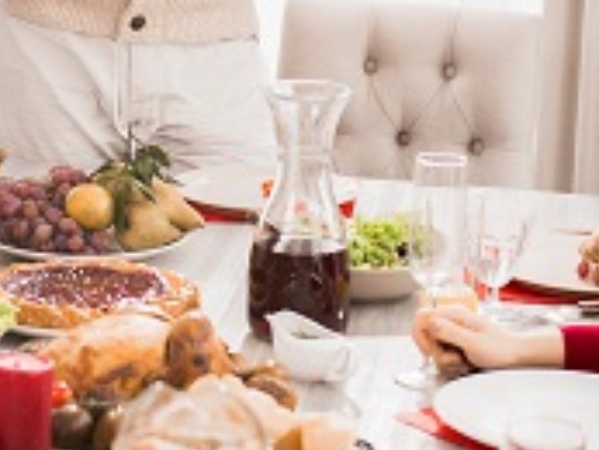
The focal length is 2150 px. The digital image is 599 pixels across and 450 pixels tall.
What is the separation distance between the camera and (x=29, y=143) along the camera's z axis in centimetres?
308

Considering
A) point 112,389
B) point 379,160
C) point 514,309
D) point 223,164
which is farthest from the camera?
point 379,160

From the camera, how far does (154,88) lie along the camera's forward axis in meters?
3.04

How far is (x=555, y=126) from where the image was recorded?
394 centimetres

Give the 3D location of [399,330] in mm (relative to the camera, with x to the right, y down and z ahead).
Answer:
(100, 106, 2184)

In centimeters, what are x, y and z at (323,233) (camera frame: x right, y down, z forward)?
(2, 1, 207)

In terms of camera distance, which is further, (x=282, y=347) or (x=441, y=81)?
(x=441, y=81)

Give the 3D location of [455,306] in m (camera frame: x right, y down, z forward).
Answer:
(0.15, 0.08, 2.05)

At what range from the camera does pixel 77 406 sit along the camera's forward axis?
1.69 m

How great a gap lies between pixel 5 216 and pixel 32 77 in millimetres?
729

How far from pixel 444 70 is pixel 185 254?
101 centimetres

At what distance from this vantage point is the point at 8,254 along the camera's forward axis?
7.79ft

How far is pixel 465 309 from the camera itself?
2.05m

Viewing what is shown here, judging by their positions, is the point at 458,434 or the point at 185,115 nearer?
the point at 458,434

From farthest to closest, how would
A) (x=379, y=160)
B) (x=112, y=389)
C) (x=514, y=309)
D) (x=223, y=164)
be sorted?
1. (x=379, y=160)
2. (x=223, y=164)
3. (x=514, y=309)
4. (x=112, y=389)

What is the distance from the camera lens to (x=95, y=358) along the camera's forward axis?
1740 millimetres

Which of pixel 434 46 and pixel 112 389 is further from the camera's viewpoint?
pixel 434 46

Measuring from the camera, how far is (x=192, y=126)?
3064mm

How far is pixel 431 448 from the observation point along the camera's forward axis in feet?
5.95

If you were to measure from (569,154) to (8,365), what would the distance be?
2.47 metres

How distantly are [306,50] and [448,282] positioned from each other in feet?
4.35

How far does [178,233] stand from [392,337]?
14.2 inches

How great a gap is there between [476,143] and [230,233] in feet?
2.89
